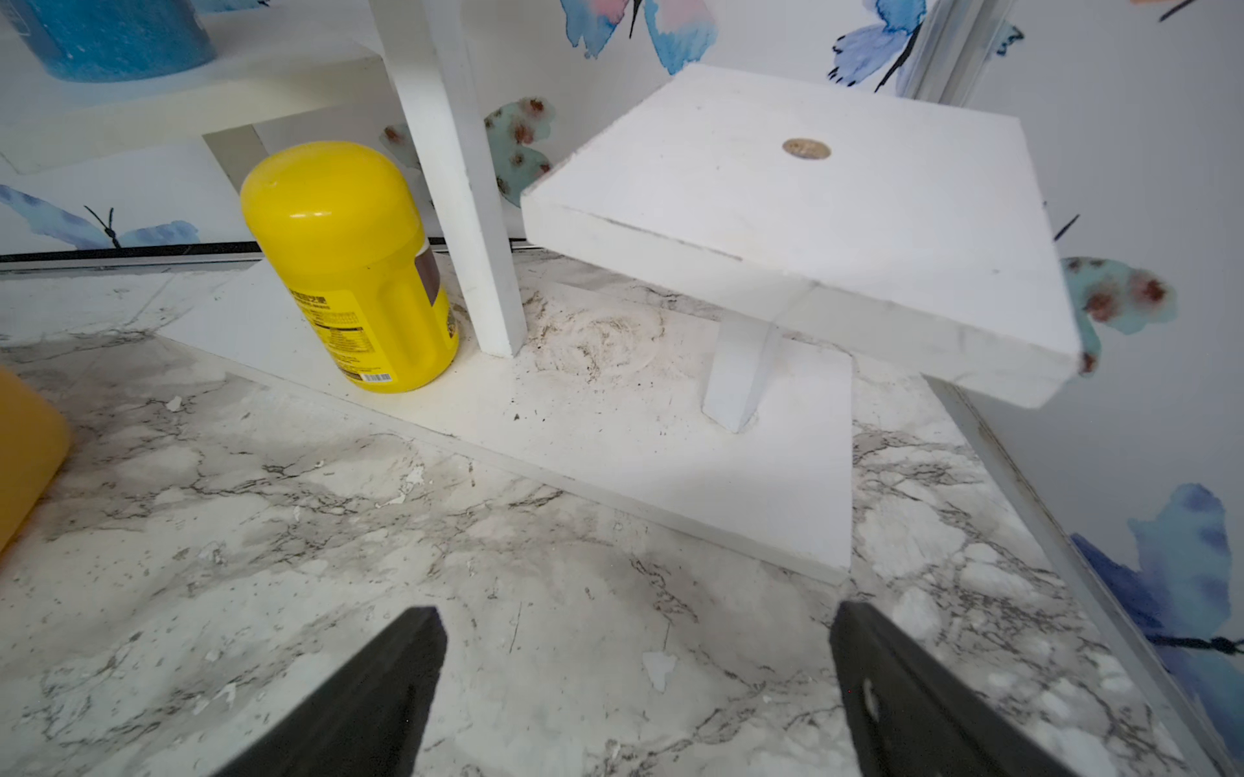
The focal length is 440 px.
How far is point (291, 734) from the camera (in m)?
0.060
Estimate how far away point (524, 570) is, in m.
0.222
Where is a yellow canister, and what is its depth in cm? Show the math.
Pixel: (330, 212)
Edges: (295, 301), (422, 225)
Size in pixels = sqrt((422 - 295)^2 + (301 - 225)^2) = 148 px
Actual size: about 7.1 cm
Distance from the camera = focal length * actual size / size in pixels = 440 * 7.1 / 148 = 21.1 cm
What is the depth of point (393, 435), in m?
0.272
